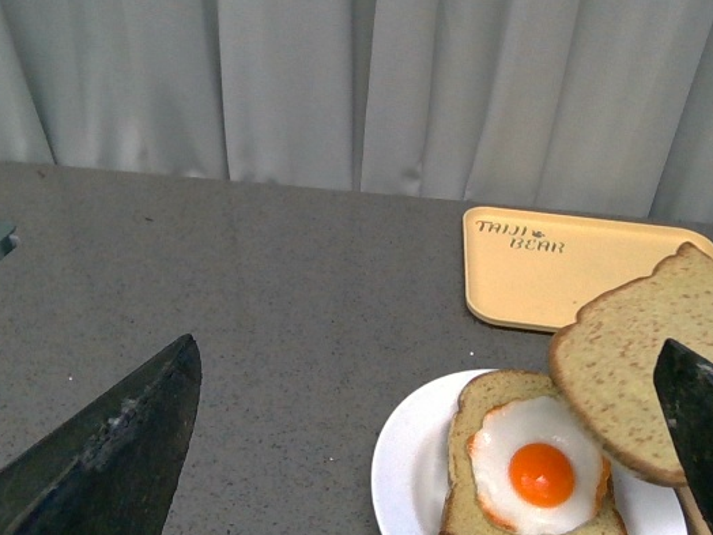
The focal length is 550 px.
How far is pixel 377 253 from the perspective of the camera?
0.633 meters

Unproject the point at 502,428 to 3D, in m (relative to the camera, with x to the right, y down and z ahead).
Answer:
(0.095, 0.104, 0.351)

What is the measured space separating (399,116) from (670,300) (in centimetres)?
45.3

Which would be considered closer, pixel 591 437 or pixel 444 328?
pixel 591 437

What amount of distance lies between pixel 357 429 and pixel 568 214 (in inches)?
17.75

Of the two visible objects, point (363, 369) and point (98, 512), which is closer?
point (98, 512)

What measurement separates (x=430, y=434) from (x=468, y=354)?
0.128m

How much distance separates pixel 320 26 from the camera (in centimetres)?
62.8

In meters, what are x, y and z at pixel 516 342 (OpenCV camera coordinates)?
(0.153, 0.071, 0.516)

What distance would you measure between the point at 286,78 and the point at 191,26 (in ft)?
0.415

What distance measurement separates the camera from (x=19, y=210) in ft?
2.237

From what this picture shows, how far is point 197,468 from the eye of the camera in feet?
1.283

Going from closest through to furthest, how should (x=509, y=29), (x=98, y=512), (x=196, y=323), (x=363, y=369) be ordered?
1. (x=98, y=512)
2. (x=363, y=369)
3. (x=196, y=323)
4. (x=509, y=29)

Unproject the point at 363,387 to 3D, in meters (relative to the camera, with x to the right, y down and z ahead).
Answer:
(0.007, 0.101, 0.461)

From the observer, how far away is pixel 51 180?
2.455ft

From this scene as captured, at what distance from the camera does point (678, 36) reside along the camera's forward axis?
0.589 m

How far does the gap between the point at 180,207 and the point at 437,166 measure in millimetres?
339

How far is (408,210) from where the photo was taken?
2.364 feet

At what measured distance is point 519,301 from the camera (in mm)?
564

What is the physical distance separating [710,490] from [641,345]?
8.80 inches

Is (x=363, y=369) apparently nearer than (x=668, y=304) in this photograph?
No

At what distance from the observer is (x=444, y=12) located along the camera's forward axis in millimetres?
610

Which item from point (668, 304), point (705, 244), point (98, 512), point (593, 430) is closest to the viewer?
point (98, 512)
